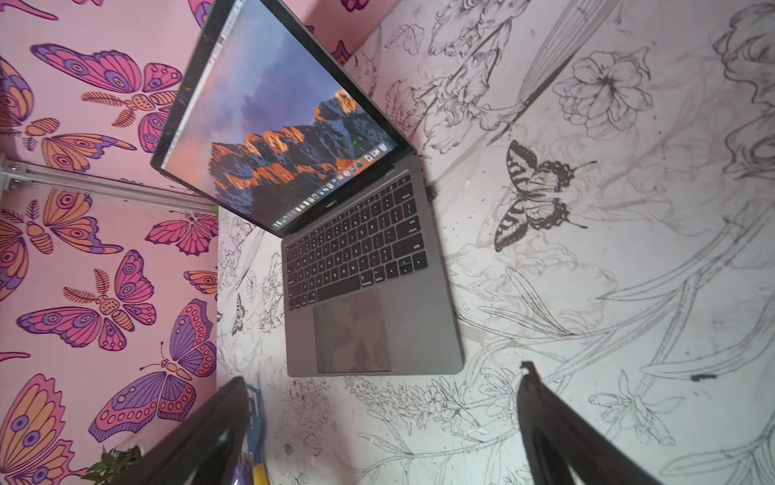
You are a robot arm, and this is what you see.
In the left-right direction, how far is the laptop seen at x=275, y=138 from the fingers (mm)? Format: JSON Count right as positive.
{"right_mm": -122}
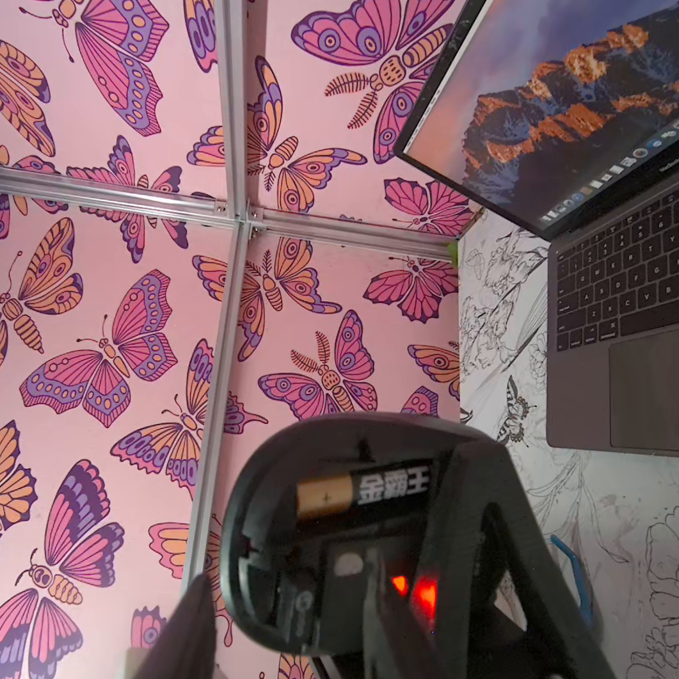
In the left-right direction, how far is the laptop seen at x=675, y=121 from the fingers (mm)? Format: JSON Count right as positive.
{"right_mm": 281}
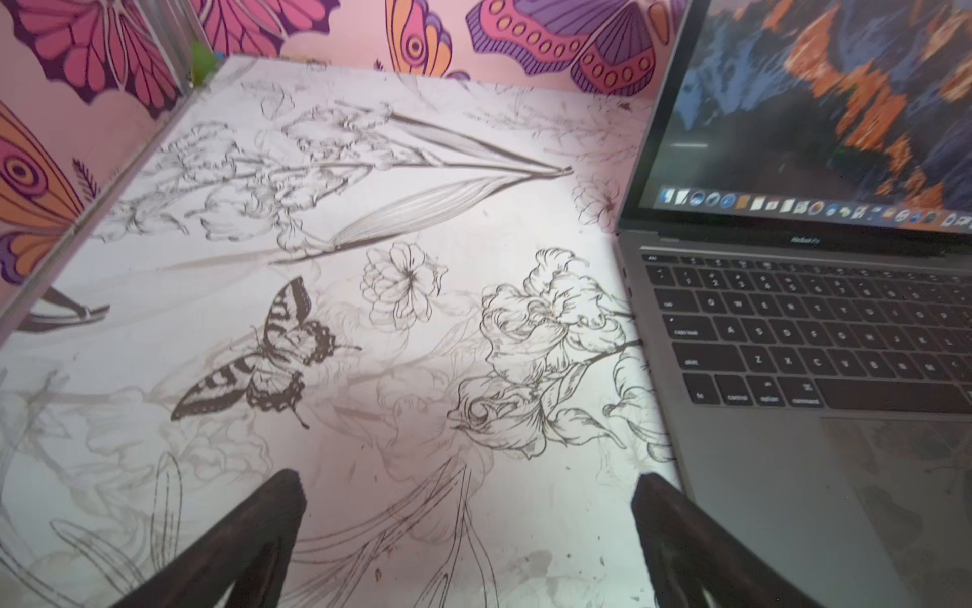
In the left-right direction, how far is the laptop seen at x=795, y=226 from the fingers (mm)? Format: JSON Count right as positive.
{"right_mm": 244}
